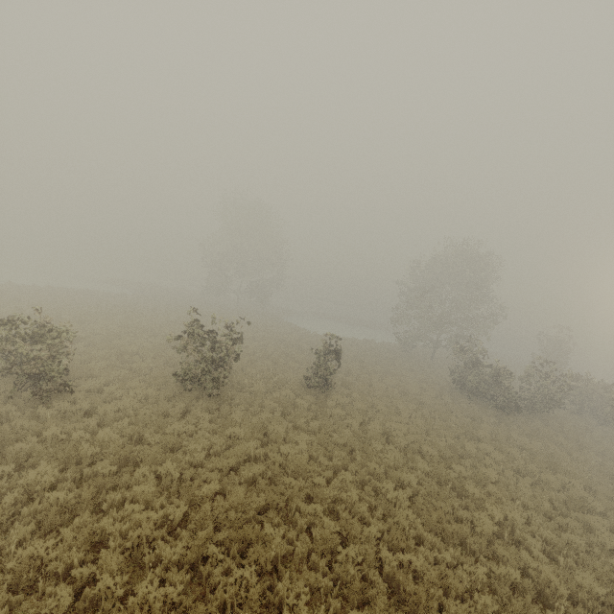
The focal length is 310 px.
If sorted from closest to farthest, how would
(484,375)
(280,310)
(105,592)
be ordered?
(105,592), (484,375), (280,310)

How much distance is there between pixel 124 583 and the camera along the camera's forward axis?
5695 mm

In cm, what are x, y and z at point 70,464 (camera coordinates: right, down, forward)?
(-620, 414, 805)

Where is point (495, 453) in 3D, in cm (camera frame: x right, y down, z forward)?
(865, 672, 1409)

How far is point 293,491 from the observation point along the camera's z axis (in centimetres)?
856

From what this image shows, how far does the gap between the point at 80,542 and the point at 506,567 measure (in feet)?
32.0

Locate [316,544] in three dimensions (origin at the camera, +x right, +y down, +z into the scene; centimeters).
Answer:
(22, 572, 740)

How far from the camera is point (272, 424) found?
38.4ft

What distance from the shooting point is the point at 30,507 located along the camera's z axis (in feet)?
21.0

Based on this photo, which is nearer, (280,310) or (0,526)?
(0,526)

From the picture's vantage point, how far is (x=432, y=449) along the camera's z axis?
12.8 m

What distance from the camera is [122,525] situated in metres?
6.43

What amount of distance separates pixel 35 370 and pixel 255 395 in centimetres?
830

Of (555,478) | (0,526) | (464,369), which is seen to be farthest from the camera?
(464,369)

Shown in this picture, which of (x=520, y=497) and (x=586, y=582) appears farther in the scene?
(x=520, y=497)

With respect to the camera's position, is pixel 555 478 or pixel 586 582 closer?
pixel 586 582

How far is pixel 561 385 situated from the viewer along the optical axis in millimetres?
20641

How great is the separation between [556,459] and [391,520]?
12149mm

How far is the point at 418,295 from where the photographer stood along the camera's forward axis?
3328 centimetres

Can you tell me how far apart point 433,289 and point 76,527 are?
34127 millimetres

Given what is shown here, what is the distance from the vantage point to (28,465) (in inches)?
310

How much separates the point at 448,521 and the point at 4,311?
27.4 meters
